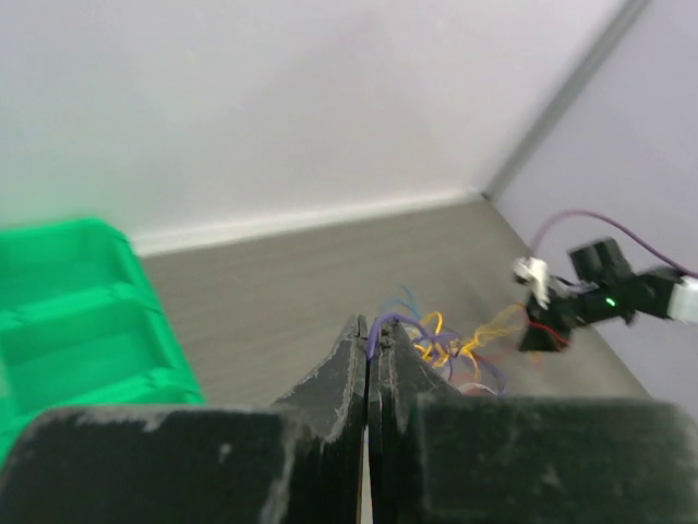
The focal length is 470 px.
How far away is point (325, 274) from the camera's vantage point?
31.73 inches

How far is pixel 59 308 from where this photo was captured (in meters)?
0.540

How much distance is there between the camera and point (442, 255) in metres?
0.947

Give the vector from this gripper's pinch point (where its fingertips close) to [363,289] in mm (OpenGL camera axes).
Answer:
(18, -29, -665)

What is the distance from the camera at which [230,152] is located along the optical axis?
26.86 inches

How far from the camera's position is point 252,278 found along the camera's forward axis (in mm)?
751

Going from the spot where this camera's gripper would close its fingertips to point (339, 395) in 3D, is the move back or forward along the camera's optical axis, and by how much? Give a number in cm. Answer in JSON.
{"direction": "back", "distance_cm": 6.8}

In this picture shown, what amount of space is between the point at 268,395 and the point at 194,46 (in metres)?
0.436

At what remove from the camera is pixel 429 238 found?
0.966m

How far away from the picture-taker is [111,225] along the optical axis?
2.234ft

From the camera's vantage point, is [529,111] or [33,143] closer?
[33,143]

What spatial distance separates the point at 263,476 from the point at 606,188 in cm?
107.6

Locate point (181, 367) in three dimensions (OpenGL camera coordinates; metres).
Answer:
(-0.200, -0.127, -0.582)

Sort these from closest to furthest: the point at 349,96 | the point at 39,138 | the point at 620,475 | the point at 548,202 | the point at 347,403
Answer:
the point at 620,475, the point at 347,403, the point at 39,138, the point at 349,96, the point at 548,202

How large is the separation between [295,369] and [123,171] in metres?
0.345

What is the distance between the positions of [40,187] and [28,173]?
0.084 feet

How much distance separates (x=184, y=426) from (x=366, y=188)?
2.946 feet

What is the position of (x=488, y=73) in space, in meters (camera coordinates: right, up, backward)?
(0.248, 0.335, -0.822)

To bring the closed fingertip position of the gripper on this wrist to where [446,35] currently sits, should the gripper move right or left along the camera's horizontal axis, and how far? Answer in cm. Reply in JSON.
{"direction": "right", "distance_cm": 14.0}

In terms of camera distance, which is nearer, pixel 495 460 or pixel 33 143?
pixel 495 460

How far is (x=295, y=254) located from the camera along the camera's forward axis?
2.663ft

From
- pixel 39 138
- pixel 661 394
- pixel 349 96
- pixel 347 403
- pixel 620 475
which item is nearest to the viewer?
pixel 620 475

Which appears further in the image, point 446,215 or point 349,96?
point 446,215

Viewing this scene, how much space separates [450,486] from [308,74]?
0.671 metres

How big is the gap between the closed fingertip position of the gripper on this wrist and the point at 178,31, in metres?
0.493

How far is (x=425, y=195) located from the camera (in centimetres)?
105.1

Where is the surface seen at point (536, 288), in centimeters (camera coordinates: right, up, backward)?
(29.9, -4.3, -73.3)
